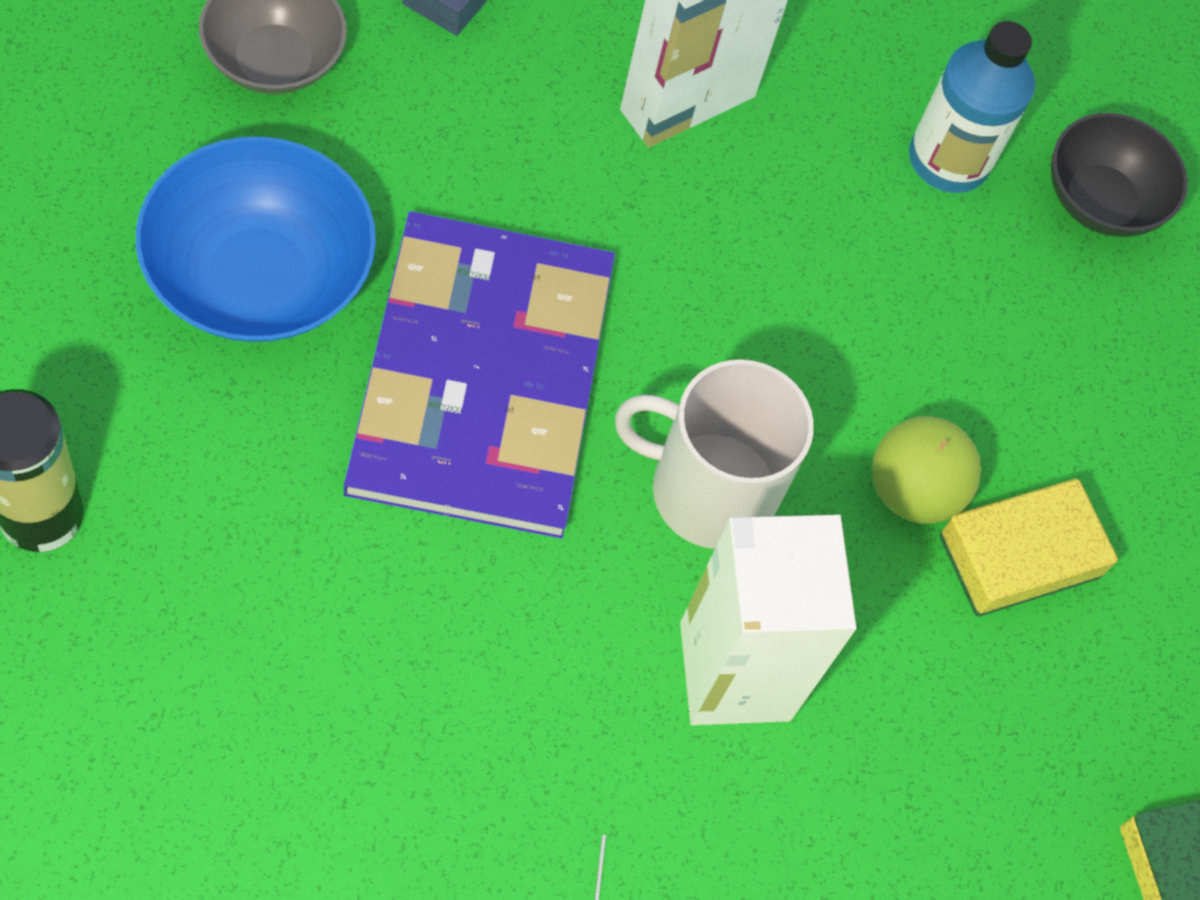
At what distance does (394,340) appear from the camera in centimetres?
133.2

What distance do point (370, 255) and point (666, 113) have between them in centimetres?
24.9

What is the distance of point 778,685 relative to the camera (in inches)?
47.15

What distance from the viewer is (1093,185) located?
147.7 cm

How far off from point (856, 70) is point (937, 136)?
11.3 centimetres

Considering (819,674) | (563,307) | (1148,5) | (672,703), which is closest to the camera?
(819,674)

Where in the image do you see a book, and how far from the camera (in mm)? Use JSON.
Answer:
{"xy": [481, 376], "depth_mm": 1329}

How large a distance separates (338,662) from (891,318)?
468 millimetres

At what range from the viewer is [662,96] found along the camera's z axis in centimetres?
138.7

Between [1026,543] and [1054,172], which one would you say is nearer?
[1026,543]

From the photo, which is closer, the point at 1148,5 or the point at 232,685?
the point at 232,685

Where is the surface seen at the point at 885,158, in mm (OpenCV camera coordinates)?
(213, -218, 1468)

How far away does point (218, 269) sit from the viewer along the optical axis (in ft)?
4.44

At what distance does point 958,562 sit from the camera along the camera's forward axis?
1320 mm

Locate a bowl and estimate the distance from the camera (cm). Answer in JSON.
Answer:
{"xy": [273, 41], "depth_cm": 143.9}

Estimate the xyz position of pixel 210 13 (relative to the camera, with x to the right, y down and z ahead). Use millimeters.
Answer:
(-280, -314, 1411)

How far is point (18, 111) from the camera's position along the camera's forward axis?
1.39 metres

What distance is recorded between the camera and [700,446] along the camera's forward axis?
134.2cm

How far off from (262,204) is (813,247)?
39.5 cm
